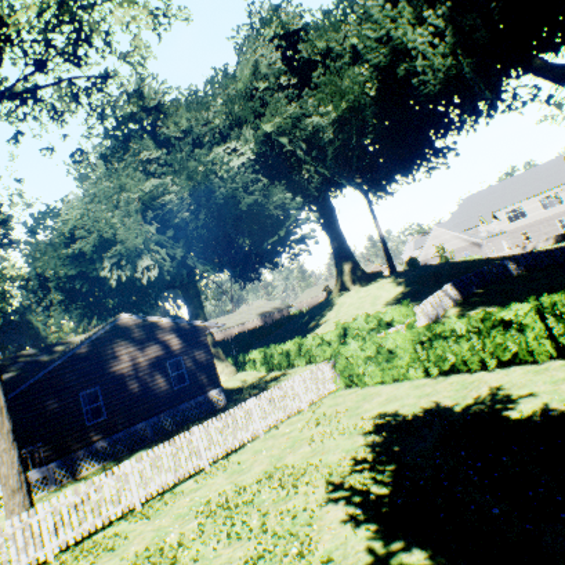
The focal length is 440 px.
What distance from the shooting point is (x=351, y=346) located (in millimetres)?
19248

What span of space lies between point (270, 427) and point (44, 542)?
824 centimetres

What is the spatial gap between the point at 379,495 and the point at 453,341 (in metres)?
8.03

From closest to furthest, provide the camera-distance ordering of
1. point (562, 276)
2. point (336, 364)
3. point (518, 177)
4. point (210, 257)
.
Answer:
point (336, 364)
point (562, 276)
point (210, 257)
point (518, 177)

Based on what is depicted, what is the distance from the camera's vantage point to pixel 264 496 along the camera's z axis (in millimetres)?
11426

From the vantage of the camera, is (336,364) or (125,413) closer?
(336,364)

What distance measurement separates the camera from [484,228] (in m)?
71.0

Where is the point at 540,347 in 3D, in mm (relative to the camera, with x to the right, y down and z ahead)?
(7591, 1791, 14304)

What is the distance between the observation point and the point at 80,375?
873 inches

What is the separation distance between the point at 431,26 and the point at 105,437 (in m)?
26.0

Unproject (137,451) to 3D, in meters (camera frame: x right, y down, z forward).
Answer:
(-7.26, 8.15, 22.59)

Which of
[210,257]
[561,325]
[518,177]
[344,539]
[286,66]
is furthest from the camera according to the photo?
[518,177]

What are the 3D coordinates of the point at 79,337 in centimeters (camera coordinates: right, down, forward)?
(-1267, 332, 2709)

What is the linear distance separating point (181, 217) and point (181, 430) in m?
14.9

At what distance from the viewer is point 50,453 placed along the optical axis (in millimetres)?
20523

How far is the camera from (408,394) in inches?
640

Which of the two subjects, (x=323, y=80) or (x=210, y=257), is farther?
(x=210, y=257)

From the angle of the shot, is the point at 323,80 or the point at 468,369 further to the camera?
the point at 323,80

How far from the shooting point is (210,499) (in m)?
12.5

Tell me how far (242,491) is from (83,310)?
90.8 feet

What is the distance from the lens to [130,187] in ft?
112

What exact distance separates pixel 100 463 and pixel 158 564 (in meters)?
14.4

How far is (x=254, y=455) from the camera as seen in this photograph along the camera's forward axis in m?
15.2
